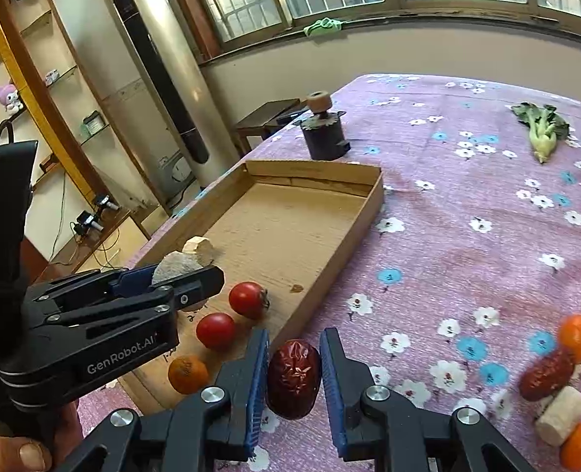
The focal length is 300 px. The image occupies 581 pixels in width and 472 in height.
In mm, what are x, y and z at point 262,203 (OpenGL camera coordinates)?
(-35, 42, -383)

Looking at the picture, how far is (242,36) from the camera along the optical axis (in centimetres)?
164.7

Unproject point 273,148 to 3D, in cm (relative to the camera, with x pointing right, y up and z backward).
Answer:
(-2.8, 14.5, -48.5)

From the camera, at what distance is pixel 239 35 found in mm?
1756

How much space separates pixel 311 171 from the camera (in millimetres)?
354

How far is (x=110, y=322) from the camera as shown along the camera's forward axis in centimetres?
10.8

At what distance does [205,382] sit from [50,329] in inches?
5.54

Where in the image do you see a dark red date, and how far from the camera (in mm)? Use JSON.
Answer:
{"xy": [294, 379], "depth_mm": 103}

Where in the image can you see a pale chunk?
(561, 415)

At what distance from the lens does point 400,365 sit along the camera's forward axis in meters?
0.183

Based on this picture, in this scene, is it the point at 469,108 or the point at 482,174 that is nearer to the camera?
the point at 482,174

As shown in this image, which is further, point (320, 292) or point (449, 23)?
point (449, 23)

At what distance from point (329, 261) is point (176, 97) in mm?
1825

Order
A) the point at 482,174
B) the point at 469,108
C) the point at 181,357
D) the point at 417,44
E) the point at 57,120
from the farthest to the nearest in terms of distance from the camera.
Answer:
the point at 57,120 > the point at 417,44 > the point at 469,108 > the point at 482,174 > the point at 181,357

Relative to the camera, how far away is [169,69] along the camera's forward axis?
154.3 cm

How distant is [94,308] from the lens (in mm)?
119

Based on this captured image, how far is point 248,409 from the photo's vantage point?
0.071m

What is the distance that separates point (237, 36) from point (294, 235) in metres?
2.044
